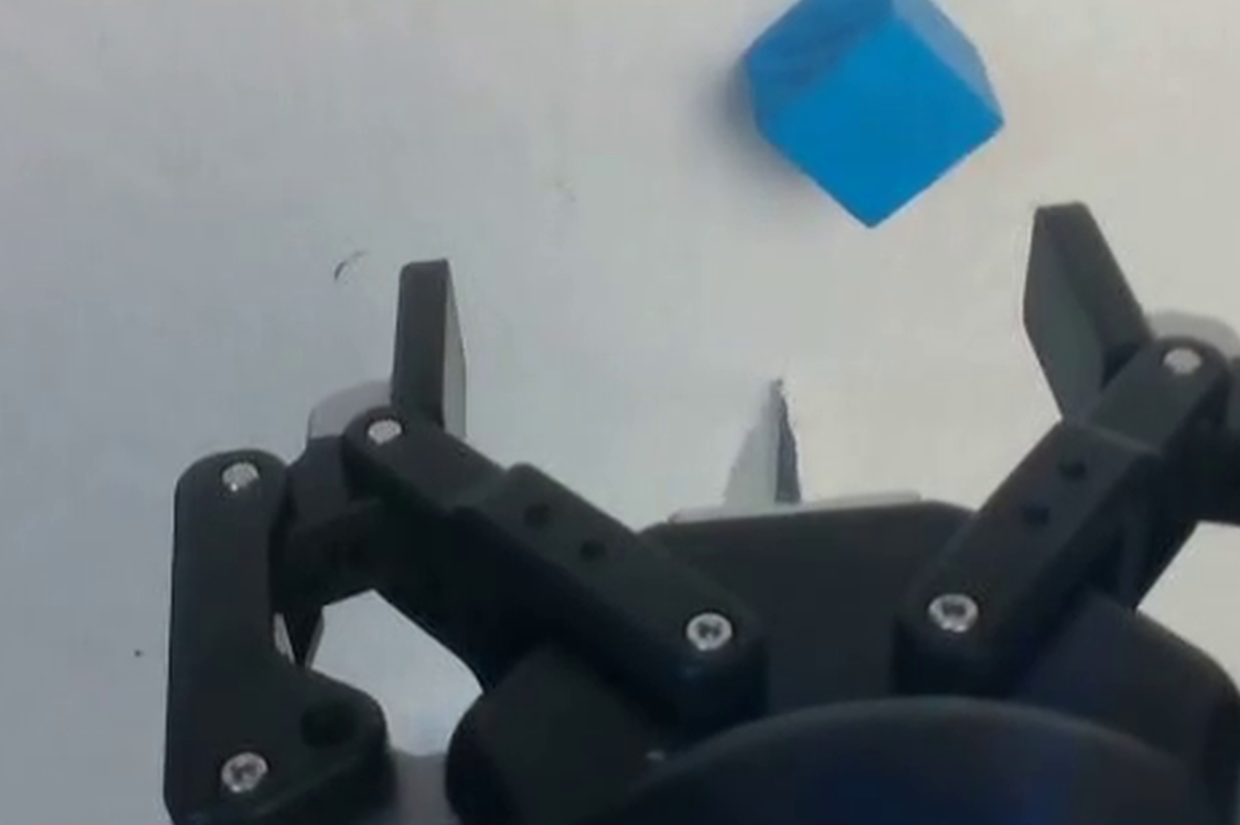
the blue cube aperture needed = 62 millimetres
